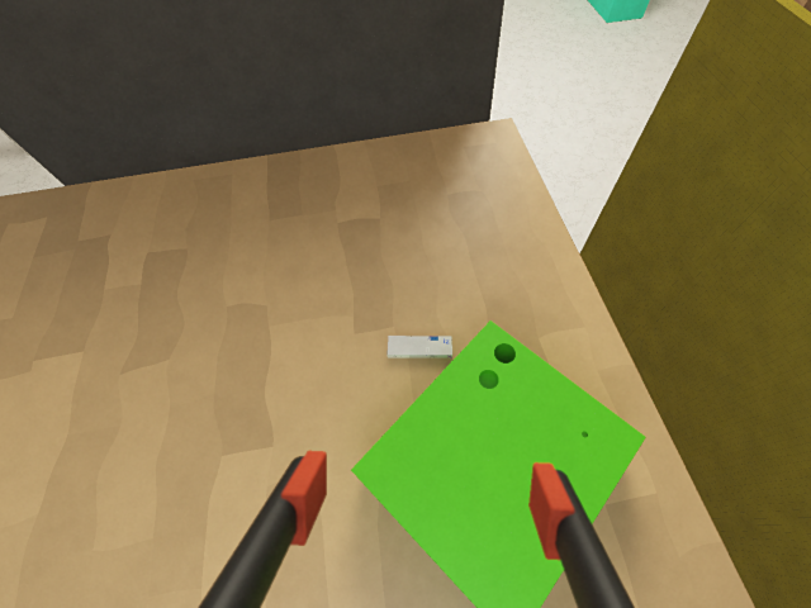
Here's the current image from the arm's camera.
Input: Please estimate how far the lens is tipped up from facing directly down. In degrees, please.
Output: 30
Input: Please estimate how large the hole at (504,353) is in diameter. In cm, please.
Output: 2.1
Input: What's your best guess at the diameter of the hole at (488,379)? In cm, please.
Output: 1.9
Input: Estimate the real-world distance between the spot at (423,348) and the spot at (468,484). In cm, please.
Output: 15.5
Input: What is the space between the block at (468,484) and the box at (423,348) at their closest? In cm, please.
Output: 1.5
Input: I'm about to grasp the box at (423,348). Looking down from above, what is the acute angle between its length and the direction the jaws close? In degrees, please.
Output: 2
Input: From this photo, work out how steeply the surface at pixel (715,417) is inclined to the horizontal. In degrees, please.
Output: 90
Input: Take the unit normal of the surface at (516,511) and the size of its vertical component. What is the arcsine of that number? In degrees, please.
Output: 90
